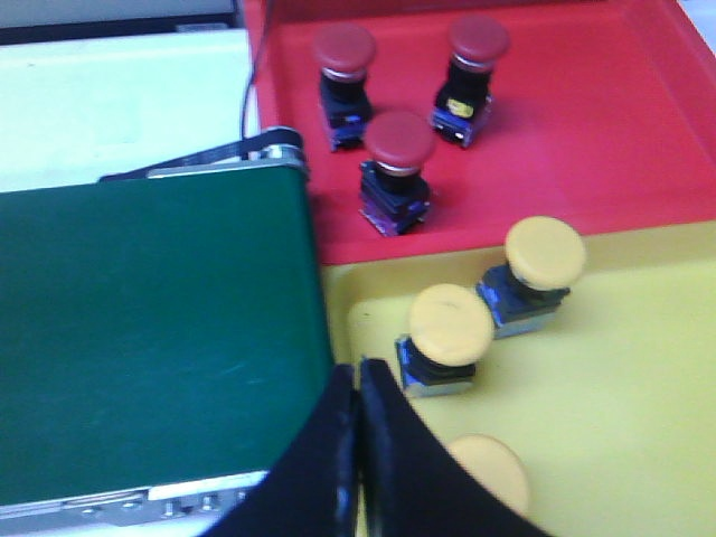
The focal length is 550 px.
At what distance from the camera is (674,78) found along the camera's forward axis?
416 millimetres

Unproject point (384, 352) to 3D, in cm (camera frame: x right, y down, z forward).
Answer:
(1.7, 5.5, 31.1)

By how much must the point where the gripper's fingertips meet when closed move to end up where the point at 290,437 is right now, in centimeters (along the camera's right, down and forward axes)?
(-2.9, 4.2, 10.6)

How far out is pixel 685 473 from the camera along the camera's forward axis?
0.943 feet

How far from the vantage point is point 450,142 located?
15.22 inches

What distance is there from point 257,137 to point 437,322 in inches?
5.54

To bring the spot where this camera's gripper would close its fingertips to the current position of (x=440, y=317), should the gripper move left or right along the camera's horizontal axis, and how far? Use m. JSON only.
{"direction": "right", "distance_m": 0.034}

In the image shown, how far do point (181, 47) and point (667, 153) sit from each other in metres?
0.366

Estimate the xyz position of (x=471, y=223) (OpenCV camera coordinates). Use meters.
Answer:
(0.075, -0.021, 0.354)

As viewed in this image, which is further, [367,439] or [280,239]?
[280,239]

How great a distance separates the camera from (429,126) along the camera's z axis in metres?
0.291

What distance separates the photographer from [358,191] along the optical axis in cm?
36.3

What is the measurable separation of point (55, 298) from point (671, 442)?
0.316 m

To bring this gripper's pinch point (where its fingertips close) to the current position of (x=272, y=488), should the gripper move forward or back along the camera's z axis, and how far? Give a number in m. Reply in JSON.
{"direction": "back", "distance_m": 0.044}

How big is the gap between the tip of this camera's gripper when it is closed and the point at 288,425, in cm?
11.9

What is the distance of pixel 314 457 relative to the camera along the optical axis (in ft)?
0.261

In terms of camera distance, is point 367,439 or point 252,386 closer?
point 367,439

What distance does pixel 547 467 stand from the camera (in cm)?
28.6

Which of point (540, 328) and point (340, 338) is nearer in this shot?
point (340, 338)

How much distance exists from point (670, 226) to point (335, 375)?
0.289m

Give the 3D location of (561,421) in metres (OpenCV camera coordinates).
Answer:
(0.111, 0.089, 0.298)

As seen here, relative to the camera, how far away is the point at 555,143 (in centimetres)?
39.1

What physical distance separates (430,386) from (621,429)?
10.8 cm

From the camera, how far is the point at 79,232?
264 millimetres

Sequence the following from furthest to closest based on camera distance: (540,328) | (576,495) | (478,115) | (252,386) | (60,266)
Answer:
(478,115) > (540,328) > (576,495) > (60,266) > (252,386)

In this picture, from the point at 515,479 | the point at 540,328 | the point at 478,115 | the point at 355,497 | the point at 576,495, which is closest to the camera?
the point at 355,497

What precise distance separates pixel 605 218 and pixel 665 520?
0.161m
